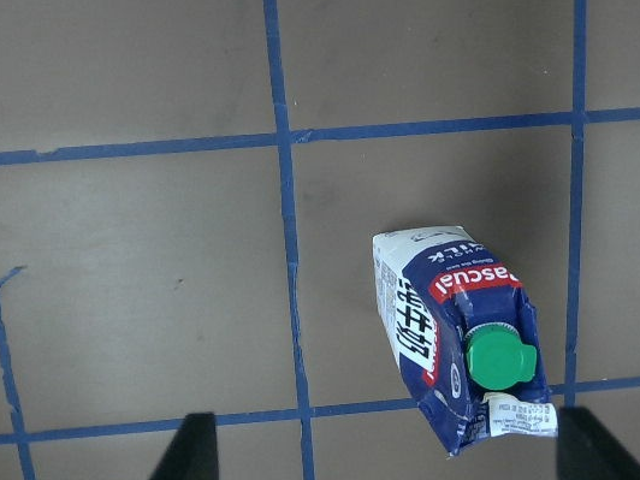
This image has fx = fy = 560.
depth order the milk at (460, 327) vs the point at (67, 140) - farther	the point at (67, 140)
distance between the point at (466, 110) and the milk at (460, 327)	21.5 cm
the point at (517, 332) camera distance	28.8 cm
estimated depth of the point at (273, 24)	41.8 cm
